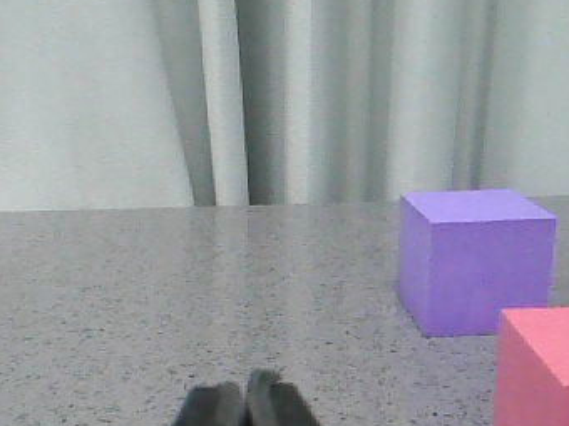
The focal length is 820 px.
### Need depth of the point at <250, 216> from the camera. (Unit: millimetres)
638

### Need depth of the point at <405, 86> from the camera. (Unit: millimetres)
665

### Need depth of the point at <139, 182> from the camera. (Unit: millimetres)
658

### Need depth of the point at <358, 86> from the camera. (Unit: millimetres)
683

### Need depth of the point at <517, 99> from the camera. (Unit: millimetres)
685

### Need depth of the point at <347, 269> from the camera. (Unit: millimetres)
511

